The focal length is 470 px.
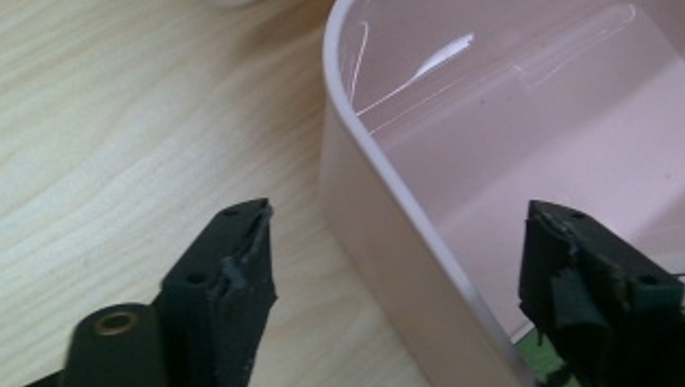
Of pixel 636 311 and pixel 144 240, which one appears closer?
pixel 636 311

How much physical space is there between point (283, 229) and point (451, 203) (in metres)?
0.078

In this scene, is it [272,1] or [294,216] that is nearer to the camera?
[294,216]

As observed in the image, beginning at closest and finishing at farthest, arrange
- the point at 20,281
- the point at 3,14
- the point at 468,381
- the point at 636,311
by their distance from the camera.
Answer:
the point at 636,311, the point at 468,381, the point at 20,281, the point at 3,14

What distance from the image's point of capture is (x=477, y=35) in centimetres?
21.8

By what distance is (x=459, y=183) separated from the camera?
0.221m

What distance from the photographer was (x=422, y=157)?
222 millimetres

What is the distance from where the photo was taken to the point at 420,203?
0.218 metres

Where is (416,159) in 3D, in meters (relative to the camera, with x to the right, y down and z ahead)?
(0.035, -0.016, 0.222)

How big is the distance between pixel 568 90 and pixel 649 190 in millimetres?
64

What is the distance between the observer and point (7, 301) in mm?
194

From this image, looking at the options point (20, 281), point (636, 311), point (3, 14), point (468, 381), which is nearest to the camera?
point (636, 311)

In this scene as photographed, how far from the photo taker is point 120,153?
211 mm

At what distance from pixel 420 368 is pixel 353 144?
0.143 m

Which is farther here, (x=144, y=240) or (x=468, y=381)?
(x=144, y=240)

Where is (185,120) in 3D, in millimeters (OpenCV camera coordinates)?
(-71, -33, 217)

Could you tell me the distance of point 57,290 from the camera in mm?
197

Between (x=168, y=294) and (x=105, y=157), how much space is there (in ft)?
0.536

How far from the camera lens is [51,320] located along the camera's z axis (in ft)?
0.636

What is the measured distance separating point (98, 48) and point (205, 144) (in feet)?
0.219

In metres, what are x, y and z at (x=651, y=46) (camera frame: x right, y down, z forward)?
(0.164, -0.078, 0.246)

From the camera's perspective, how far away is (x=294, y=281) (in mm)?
206

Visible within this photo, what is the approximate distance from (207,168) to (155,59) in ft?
0.189
